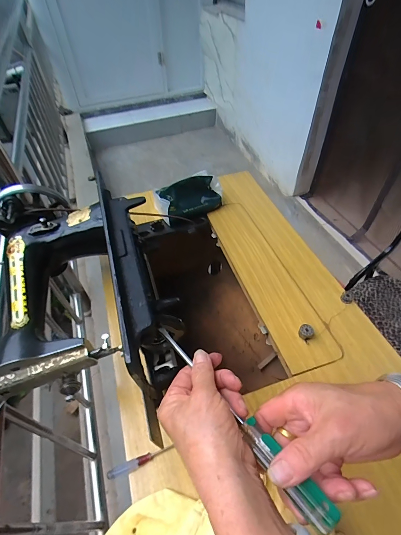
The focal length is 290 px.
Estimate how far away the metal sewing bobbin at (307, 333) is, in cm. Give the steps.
Endpoints: (306, 323), (306, 343)
Actual span ≈ 3.2 cm
Span in the image = 343 − 323 = 20 px
Depth = focal length × actual span ÷ span in the image = 290 × 3.2 ÷ 20 = 46.4 cm
